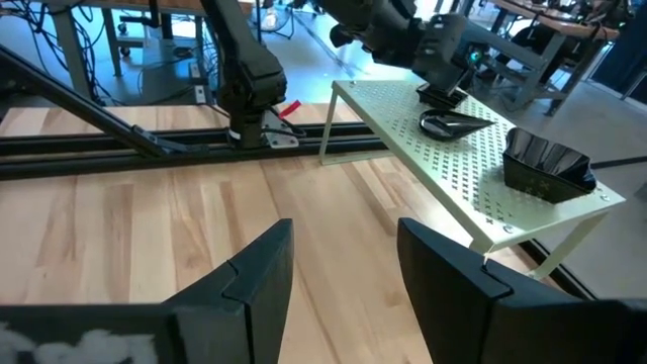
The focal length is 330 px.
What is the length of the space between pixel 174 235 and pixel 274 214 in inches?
5.17

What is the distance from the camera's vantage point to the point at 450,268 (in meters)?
0.072

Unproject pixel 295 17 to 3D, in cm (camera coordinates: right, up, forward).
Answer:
(-31.9, 200.4, 403.5)

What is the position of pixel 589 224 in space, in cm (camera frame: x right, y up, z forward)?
(33.4, -5.6, 40.4)

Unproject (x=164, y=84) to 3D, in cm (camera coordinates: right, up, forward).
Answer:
(-103.9, 63.2, 215.7)

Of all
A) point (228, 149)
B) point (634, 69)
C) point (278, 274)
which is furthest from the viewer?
point (634, 69)

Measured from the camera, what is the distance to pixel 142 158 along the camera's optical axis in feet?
1.571

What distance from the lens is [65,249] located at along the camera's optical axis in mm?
366

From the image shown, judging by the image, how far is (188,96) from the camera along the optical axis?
81.89 inches

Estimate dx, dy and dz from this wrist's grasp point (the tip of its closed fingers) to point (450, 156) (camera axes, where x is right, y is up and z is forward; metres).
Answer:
(0.138, 0.046, 0.270)

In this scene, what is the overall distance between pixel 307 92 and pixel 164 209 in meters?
2.341

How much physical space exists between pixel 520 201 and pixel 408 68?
20.4 cm

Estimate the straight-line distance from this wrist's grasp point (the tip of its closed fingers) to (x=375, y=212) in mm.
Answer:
405

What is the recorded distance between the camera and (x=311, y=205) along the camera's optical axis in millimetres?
492

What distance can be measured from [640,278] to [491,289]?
8.022ft

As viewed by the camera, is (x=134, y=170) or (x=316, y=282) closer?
(x=316, y=282)

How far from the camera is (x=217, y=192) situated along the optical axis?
47.8cm

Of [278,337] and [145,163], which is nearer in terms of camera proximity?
[278,337]

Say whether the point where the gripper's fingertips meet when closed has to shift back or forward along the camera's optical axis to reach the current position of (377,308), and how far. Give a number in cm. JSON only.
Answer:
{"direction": "forward", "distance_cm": 27.2}

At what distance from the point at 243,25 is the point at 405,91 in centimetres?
25.8

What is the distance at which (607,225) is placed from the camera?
6.829 feet

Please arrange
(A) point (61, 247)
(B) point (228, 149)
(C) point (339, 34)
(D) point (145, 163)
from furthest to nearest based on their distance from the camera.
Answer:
(B) point (228, 149) > (D) point (145, 163) > (C) point (339, 34) > (A) point (61, 247)

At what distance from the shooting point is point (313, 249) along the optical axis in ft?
1.414

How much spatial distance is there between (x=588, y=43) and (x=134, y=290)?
3.836 meters

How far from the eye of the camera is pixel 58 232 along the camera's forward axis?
381mm

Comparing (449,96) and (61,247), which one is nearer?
(61,247)

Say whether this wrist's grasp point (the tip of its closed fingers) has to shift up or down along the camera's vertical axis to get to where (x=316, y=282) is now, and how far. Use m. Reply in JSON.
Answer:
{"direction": "down", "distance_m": 0.104}
